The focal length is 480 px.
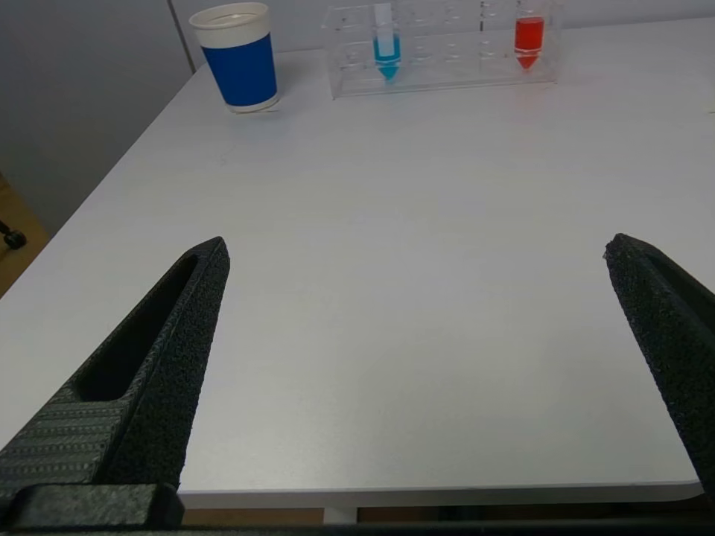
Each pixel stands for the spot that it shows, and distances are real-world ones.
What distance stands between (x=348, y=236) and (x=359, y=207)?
3.4 cm

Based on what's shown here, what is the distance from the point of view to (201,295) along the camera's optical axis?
0.10 meters

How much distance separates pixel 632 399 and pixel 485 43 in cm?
40.0

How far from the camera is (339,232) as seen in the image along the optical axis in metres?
0.34

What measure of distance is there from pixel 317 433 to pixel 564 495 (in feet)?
0.37

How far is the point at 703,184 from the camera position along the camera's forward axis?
32.9 centimetres

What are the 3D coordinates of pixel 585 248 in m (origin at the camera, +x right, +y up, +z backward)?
(0.146, 0.013, -0.298)

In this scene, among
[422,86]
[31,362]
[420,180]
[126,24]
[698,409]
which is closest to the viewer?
[698,409]

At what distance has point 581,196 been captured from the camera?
13.31 inches

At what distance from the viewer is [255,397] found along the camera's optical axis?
25.4 centimetres

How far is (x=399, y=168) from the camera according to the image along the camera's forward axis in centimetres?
39.8

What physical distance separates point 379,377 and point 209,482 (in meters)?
0.09

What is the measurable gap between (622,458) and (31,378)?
0.31 metres

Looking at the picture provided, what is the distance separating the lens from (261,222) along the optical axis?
14.46 inches

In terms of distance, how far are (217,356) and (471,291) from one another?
0.15m

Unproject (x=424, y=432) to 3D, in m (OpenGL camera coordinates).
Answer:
(0.032, -0.077, -0.225)

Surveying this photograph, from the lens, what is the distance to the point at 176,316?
0.301ft

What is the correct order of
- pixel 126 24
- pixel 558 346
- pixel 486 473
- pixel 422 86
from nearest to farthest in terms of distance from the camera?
pixel 486 473 < pixel 558 346 < pixel 422 86 < pixel 126 24

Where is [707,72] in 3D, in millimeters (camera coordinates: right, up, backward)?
(353, 197, -459)

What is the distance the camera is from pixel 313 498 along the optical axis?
21.4cm

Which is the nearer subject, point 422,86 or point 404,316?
point 404,316

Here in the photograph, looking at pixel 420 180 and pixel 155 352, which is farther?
pixel 420 180

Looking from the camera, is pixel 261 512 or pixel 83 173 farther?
pixel 83 173
